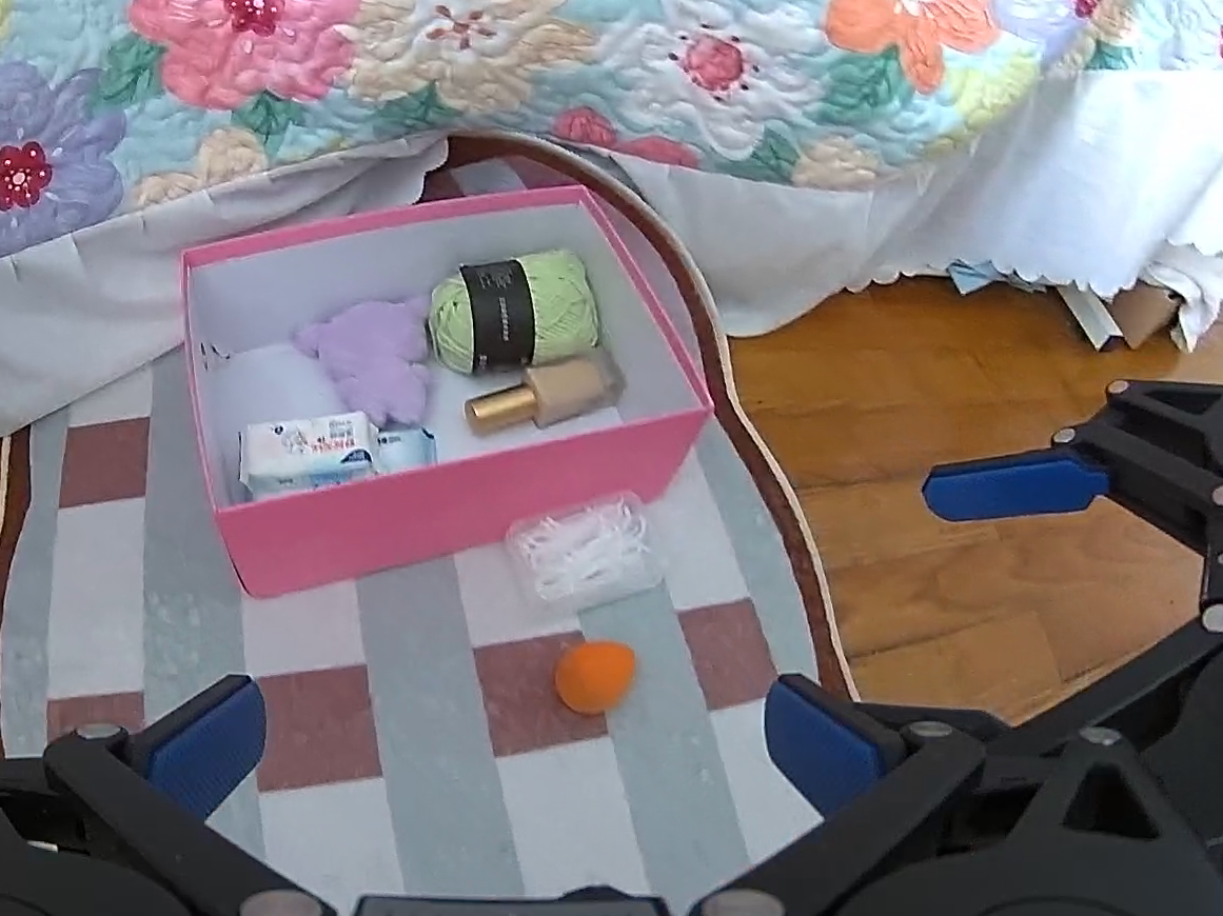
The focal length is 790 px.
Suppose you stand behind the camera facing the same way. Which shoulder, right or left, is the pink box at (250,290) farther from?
Right
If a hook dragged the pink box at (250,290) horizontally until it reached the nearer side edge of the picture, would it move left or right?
Left
